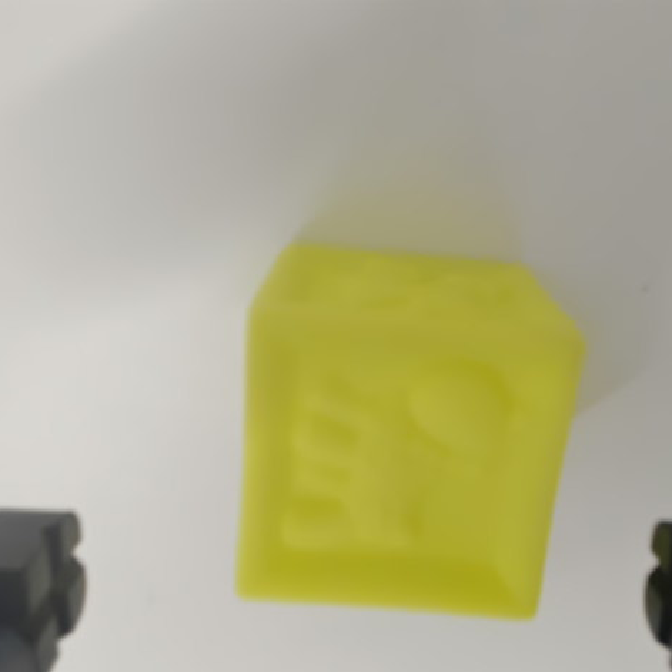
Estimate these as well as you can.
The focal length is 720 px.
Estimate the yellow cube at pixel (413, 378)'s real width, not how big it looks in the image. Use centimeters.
~5.1 cm
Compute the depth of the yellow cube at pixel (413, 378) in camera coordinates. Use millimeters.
~115 mm
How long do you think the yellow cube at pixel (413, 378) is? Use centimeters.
~7.3 cm
